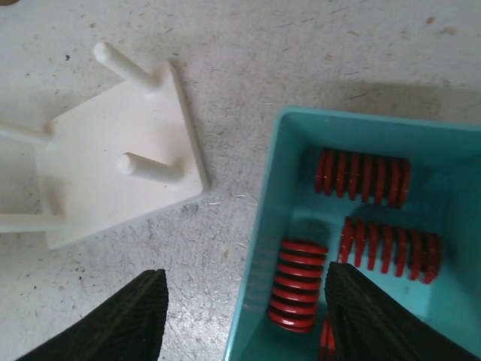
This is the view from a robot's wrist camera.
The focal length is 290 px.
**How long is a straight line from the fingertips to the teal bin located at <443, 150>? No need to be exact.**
13 centimeters

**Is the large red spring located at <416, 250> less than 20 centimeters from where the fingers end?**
Yes

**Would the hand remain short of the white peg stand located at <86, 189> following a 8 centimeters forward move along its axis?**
Yes

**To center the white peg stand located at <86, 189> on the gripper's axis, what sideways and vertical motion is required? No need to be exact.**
Left 13 centimeters and down 5 centimeters

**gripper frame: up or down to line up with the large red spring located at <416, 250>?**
Down

